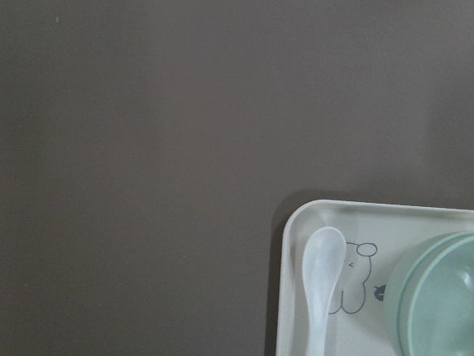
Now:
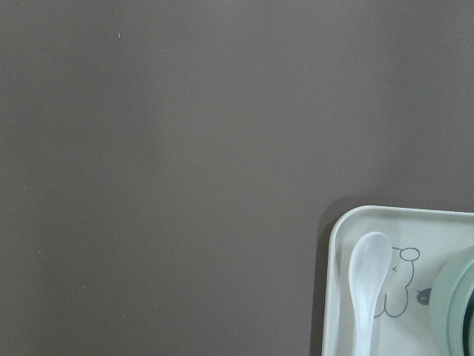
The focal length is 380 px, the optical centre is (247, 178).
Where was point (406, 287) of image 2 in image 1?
[363, 283]
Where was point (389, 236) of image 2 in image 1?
[344, 231]
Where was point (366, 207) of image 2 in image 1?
[320, 201]
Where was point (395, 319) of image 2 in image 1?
[352, 316]
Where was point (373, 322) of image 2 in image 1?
[327, 320]
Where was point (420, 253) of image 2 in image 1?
[377, 248]
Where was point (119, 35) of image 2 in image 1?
[59, 23]
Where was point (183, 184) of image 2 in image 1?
[129, 179]
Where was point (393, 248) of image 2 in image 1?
[349, 243]
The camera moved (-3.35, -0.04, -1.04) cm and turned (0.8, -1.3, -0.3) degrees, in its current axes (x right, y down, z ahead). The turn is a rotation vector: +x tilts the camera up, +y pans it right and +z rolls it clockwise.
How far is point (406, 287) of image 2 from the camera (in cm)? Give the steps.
Match in image 1: (363, 283)
Lens distortion: small
With the camera's turn undone = (363, 283) rotated by (-0.8, 1.3, 0.3) degrees = (372, 290)
Shift in x = 372 - 406 = -34 px
Pixels from centre = 372 - 247 = 125 px
Depth = (focal length * move right - pixels from centre * move ahead) / shift = (380 * (-3.35) - 125 * (-1.04)) / (-34) = (-1273 - (-130)) / (-34) = -1143 / (-34) = 33.6 cm
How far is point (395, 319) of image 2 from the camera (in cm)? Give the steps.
Match in image 1: (352, 316)
Lens distortion: small
With the camera's turn undone = (352, 316) rotated by (-0.8, 1.3, 0.3) degrees = (361, 324)
Shift in x = 361 - 395 = -34 px
Pixels from centre = 361 - 247 = 114 px
Depth = (focal length * move right - pixels from centre * move ahead) / shift = (380 * (-3.35) - 114 * (-1.04)) / (-34) = (-1273 - (-118.56)) / (-34) = -1154.44 / (-34) = 34.0 cm
